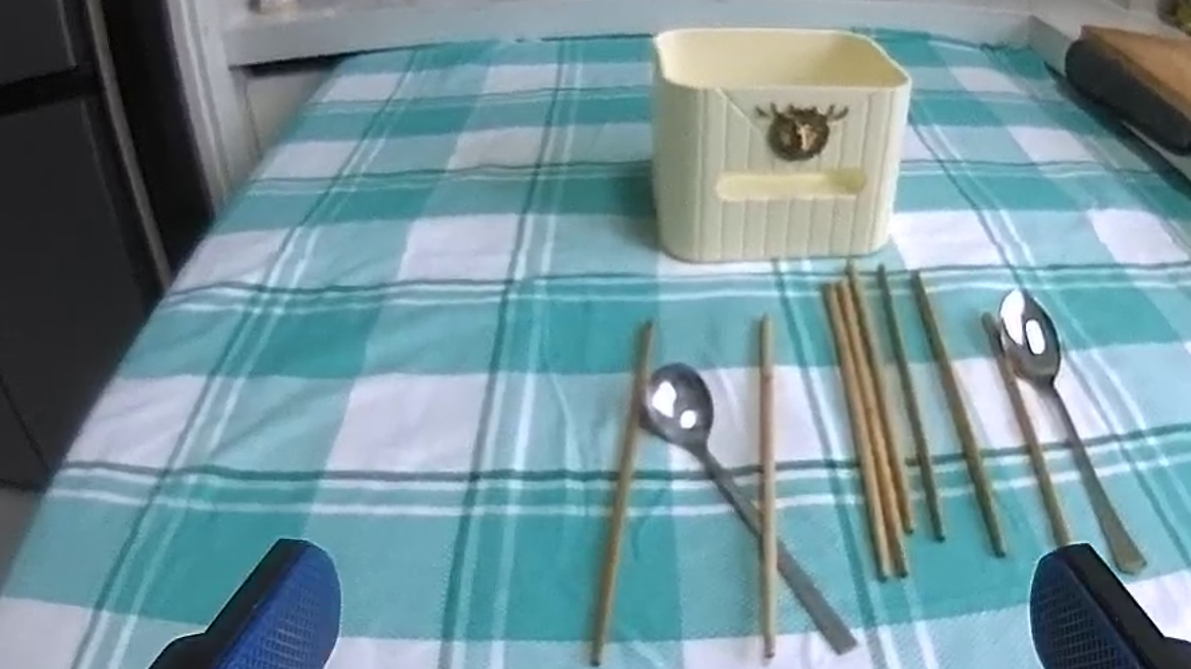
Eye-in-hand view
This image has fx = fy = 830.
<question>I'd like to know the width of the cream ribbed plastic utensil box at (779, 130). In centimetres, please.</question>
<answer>15.9 cm or so.</answer>
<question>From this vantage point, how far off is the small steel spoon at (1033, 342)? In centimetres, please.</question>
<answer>Maybe 45.7 cm.</answer>
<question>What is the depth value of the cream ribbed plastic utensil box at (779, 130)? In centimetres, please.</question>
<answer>Close to 49.7 cm.</answer>
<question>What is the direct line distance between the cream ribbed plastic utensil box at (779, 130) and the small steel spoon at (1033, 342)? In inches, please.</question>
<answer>7.8 in</answer>
